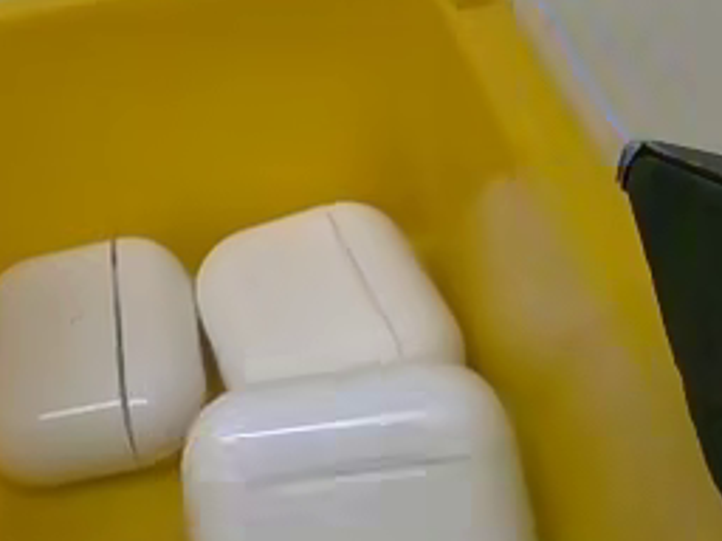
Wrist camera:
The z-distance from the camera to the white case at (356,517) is 18cm.
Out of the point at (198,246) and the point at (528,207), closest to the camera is the point at (528,207).
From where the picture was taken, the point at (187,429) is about 20cm away.
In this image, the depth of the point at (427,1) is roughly 19cm.
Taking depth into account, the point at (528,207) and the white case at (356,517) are 5cm apart.
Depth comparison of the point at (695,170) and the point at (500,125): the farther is the point at (500,125).
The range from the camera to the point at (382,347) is 19cm.
